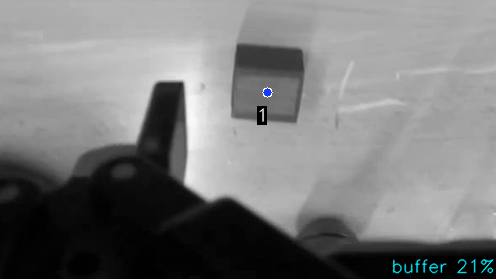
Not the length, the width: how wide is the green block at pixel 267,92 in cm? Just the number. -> 3.9
